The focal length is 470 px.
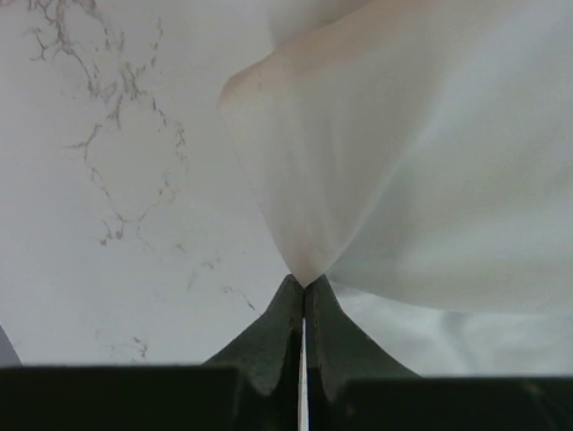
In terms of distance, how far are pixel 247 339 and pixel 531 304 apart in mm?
96

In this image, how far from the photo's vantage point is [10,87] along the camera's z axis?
0.176 m

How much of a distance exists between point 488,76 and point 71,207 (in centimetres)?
16.1

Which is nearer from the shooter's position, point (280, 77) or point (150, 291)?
point (280, 77)

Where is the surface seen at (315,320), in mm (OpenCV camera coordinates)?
(6, 23, 100)

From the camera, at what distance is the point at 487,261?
137 millimetres

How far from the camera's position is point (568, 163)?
0.390ft

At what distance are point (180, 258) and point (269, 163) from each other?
0.058 meters

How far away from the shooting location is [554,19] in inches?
4.14

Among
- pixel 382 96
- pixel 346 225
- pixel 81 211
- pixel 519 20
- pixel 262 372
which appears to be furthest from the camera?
pixel 81 211

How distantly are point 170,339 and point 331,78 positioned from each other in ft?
0.446

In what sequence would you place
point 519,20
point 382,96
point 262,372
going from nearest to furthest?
point 262,372 < point 519,20 < point 382,96

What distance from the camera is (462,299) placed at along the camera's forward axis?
0.146 metres

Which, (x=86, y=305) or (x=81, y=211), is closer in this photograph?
(x=81, y=211)

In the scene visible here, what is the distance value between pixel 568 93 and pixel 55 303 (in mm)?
224

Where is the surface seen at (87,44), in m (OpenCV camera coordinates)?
(-0.065, -0.056, 0.156)

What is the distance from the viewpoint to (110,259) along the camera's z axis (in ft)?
0.651

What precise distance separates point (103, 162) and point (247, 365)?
12.4 cm

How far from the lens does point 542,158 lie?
120 millimetres

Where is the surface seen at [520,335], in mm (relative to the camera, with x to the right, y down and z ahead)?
(77, 40, 148)

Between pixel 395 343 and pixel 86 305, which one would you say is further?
pixel 86 305

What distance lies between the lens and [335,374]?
71 millimetres

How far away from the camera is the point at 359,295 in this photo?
0.160 metres
